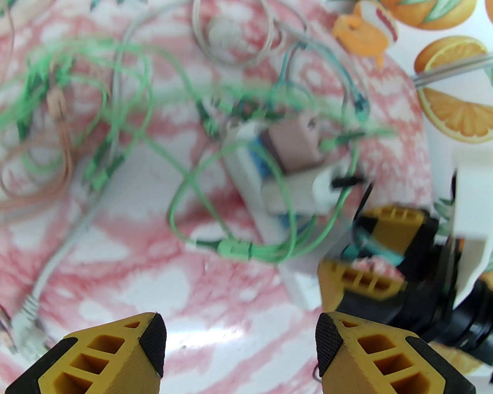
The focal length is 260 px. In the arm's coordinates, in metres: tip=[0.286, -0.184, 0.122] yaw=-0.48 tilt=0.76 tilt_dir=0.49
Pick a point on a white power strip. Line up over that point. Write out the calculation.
White power strip: at (293, 278)
Where the gripper would land: (156, 273)
Offset right in the picture ≈ 0.121 m
Offset up in the picture ≈ -0.011 m
Picture right, in the arm's axes = (cos(yaw), sin(yaw)) = (cos(-0.48), sin(-0.48)) = (0.887, -0.462)
Picture up, in the arm's axes = (-sin(yaw), cos(yaw)) = (0.462, 0.887)
Move = offset right · picture right + offset up · picture up = 0.121 · (0.887, -0.462) + (-0.011) · (0.462, 0.887) = (0.102, -0.066) m
Target = tip + move = (0.286, -0.184) + (0.102, -0.066) = (0.388, -0.250) m
Distance to move = √(0.102² + (-0.066)²) = 0.121 m
Lined up already (within 0.02 m)? 0.121 ≥ 0.02, so no
